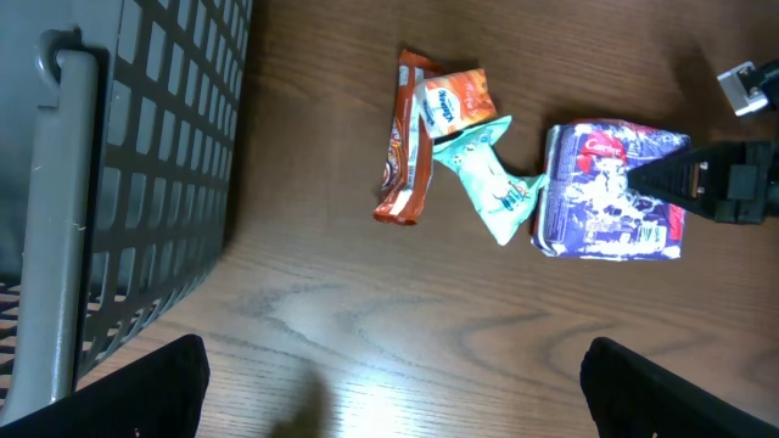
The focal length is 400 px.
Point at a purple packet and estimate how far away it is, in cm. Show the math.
Pixel: (604, 223)
Edge pixels: (606, 258), (616, 120)
Size in the image = √((616 - 606)² + (258 - 120)²) = 138 px
Real size ≈ 12.9 cm
Depth = focal length · real size / size in the image = 400 · 12.9 / 138 = 37.4 cm
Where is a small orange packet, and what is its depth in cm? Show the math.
Pixel: (453, 96)
Edge pixels: (447, 75), (463, 128)
Size in the image = √((463 - 447)² + (128 - 75)²) = 55 px
Real size ≈ 5.0 cm
Depth = focal length · real size / size in the image = 400 · 5.0 / 55 = 36.4 cm
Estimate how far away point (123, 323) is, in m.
0.20
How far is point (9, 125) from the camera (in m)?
0.37
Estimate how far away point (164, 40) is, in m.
0.19
